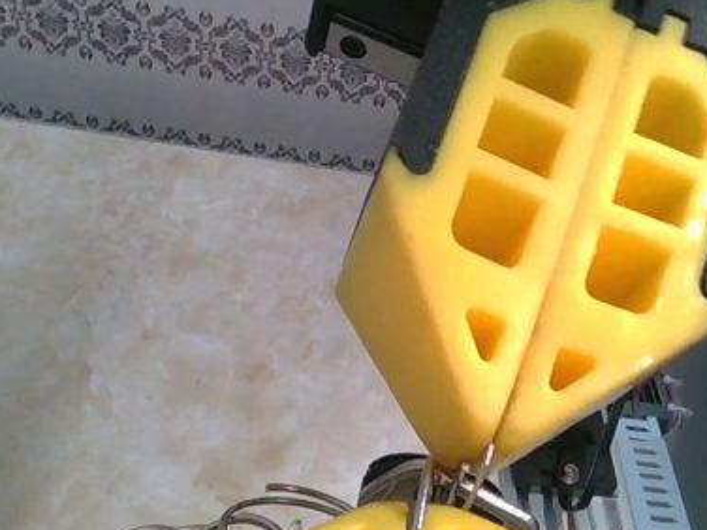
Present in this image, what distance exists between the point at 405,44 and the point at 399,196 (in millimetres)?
69

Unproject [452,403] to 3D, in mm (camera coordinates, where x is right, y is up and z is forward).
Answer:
(12, -17, 92)

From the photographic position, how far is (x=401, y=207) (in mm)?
93

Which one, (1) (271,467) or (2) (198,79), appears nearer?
(1) (271,467)

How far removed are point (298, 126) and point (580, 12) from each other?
27.93 inches

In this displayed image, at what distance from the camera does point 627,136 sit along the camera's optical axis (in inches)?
3.85

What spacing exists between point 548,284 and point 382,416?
43.7cm

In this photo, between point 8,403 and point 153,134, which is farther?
point 153,134

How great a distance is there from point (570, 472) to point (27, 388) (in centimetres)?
36.4

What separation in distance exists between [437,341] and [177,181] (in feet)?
2.070

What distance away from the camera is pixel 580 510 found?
0.476 metres

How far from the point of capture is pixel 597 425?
0.514 meters

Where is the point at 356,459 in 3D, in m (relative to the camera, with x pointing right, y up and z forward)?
(0.002, -0.128, 0.488)

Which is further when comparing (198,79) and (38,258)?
(198,79)

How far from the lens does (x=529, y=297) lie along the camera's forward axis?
0.303ft

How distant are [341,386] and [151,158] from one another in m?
0.317

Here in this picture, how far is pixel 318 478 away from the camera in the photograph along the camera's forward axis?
474mm

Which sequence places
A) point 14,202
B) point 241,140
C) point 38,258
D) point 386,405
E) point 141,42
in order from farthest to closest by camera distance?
point 241,140
point 141,42
point 14,202
point 38,258
point 386,405

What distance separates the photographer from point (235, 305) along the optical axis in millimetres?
582

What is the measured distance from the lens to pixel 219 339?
554 mm

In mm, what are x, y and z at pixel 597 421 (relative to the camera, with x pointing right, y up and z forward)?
(174, -112, 515)

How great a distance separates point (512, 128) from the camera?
100 mm

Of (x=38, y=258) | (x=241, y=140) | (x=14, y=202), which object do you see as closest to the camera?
(x=38, y=258)
